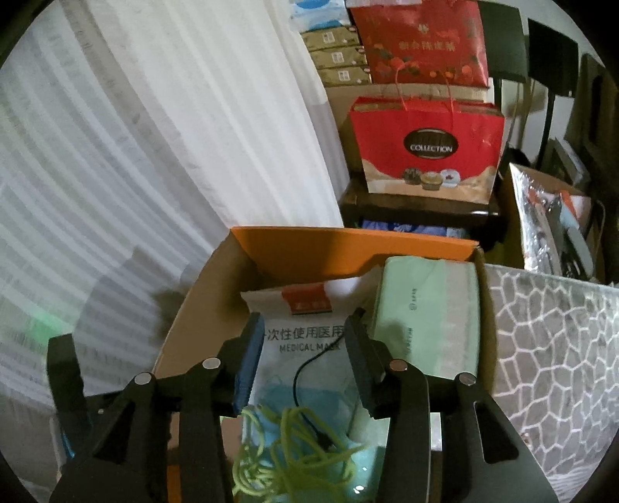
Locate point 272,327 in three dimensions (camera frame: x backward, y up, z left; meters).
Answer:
(-0.239, -0.073, 0.032)

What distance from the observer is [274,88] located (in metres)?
0.290

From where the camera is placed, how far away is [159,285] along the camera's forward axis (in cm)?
36.2

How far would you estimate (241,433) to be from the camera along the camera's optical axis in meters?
0.199

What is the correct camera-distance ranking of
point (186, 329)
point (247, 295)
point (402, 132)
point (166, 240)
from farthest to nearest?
point (402, 132), point (166, 240), point (247, 295), point (186, 329)

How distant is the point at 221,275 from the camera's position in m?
0.241

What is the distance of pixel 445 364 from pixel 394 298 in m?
0.055

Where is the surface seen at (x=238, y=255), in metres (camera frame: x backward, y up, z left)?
(-0.259, 0.002, 0.073)

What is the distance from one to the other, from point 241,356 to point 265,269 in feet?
0.665

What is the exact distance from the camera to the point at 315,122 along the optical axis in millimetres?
490

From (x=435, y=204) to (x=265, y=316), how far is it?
1.577 ft

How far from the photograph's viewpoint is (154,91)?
0.511ft

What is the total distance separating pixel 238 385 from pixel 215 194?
0.812ft

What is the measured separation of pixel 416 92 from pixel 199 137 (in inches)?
17.71

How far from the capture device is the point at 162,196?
0.269 m

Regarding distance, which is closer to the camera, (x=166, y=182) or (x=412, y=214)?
(x=166, y=182)

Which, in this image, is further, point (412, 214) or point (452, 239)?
point (412, 214)

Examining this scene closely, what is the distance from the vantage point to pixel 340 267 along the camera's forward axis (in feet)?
0.733

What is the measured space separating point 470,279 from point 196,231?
34.4 cm

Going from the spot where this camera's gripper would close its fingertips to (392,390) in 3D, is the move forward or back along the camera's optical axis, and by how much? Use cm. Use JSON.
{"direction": "back", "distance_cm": 6.2}

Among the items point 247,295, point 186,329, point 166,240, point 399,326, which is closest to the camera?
point 399,326

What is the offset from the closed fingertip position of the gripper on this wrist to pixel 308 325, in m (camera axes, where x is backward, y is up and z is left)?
(-0.101, -0.030, -0.004)

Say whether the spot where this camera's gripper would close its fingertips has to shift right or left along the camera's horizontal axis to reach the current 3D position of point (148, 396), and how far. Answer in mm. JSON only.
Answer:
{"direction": "left", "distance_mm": 51}

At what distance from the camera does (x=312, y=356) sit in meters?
0.207

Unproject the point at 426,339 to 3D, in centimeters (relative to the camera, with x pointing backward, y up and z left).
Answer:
(-12.2, -4.8, -7.3)

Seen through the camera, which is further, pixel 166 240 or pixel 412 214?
pixel 412 214

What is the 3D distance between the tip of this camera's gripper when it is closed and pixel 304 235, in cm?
10.0
